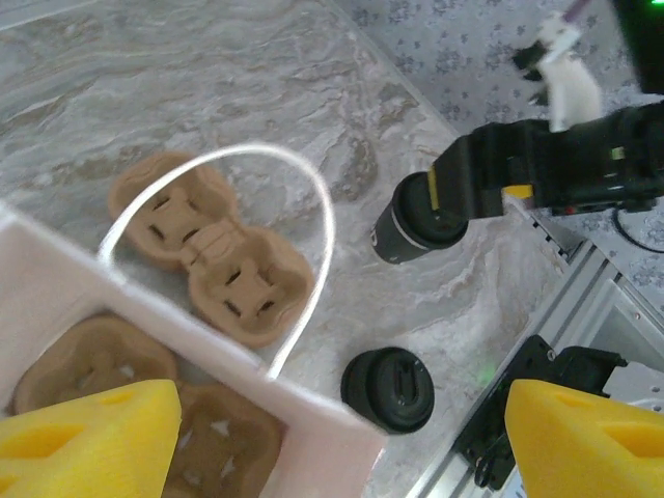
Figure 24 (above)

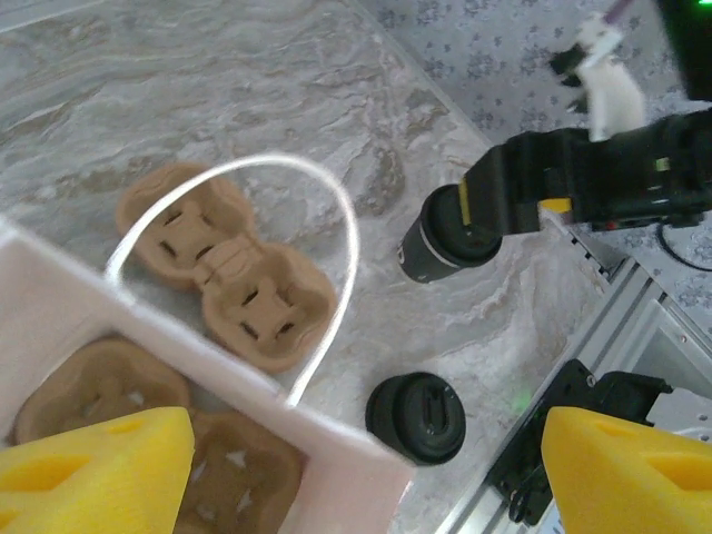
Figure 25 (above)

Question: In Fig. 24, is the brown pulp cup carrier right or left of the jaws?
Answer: left

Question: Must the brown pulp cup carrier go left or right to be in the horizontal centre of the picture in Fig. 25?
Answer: right

